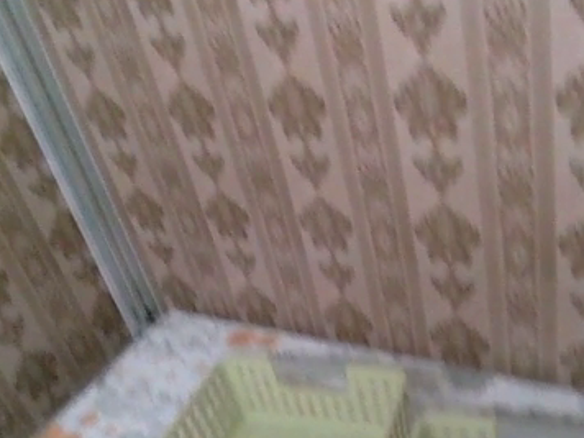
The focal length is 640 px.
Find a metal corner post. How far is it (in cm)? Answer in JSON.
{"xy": [46, 118], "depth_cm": 79.5}
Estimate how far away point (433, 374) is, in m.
0.707
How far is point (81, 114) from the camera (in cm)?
80.5
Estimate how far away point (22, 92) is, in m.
0.774
